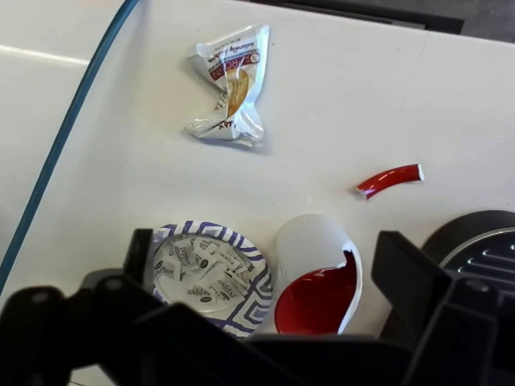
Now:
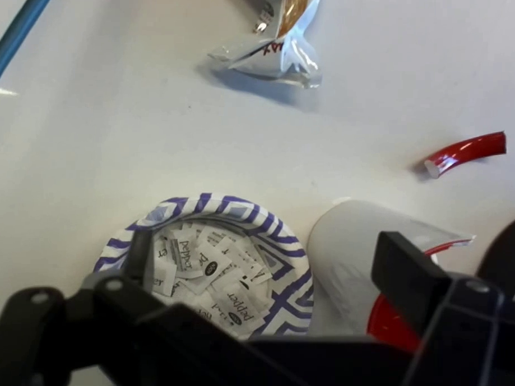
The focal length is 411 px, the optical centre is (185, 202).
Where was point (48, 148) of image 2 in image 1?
[90, 189]
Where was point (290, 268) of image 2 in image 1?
[253, 267]
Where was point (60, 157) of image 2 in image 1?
[98, 194]
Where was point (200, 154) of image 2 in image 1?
[190, 188]
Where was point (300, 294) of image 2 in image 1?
[261, 284]
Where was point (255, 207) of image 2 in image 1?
[223, 228]
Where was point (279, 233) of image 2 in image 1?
[241, 246]
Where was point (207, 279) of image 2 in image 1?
[203, 270]
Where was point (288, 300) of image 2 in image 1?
[256, 286]
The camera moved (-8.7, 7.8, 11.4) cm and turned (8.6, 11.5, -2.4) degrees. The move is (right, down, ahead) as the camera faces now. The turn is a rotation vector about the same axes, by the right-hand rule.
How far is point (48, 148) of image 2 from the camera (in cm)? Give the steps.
In image 1: (90, 189)
Lens distortion: small
Without the rotation = (90, 189) rotated by (-8.6, -11.5, 2.4) degrees = (-4, 246)
Parallax in y = 246 − 148 = 98 px
Pixels from centre = 246 − 202 = 44 px
Depth = (focal length × move down − pixels from centre × move ahead) / parallax = (411 × 7.8 − 44 × 11.4) / 98 = (3205.8 − 501.6) / 98 = 2704.2 / 98 = 27.6 cm
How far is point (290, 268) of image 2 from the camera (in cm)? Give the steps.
In image 1: (253, 267)
Lens distortion: small
Without the rotation = (253, 267) rotated by (-8.6, -11.5, 2.4) degrees = (167, 332)
Parallax in x = 167 − 290 = -123 px
Pixels from centre = 167 − 185 = -18 px
Depth = (focal length × move right − pixels from centre × move ahead) / parallax = (411 × (-8.7) − (-18) × 11.4) / (-123) = (-3575.7 − (-205.2)) / (-123) = -3370.5 / (-123) = 27.4 cm
